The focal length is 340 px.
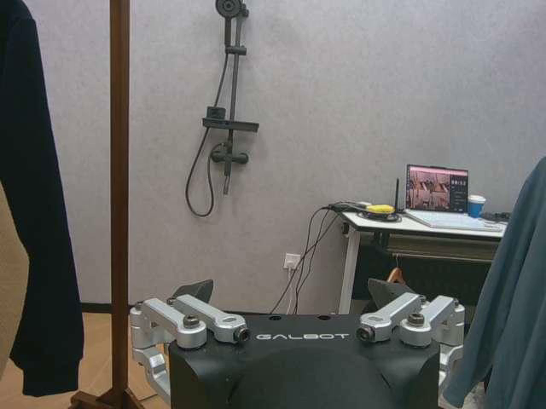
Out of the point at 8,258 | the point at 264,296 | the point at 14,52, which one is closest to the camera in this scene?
the point at 8,258

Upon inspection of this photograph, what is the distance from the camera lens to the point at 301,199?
1865 millimetres

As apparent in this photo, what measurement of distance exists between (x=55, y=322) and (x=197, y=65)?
149.6 centimetres

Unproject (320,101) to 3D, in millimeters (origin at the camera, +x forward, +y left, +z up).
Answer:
(1773, -241, 572)

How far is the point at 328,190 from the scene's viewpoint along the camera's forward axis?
1864mm

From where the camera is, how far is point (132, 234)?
1.843 metres

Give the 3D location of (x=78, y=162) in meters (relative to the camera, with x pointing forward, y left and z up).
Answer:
(1.753, 1.032, 0.251)

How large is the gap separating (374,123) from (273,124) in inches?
21.38

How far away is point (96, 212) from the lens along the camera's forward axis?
1807 mm

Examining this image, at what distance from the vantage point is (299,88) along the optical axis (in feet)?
5.753

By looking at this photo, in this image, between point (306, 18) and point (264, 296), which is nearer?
point (306, 18)

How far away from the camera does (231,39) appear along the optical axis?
1.667 m

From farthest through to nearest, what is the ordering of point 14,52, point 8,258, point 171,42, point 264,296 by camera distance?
1. point 264,296
2. point 171,42
3. point 14,52
4. point 8,258

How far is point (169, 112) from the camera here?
1.737 metres

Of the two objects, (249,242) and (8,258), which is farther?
(249,242)

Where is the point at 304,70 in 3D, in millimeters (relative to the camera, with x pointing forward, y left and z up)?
(1737, -152, 725)

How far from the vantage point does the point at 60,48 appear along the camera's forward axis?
1649mm

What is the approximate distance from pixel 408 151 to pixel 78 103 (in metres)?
1.758

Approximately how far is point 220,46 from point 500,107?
1.542m

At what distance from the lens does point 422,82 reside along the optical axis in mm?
1782

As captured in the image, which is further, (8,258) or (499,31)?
(499,31)

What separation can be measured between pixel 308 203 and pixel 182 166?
0.711 m

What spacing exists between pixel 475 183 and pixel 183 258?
5.602ft
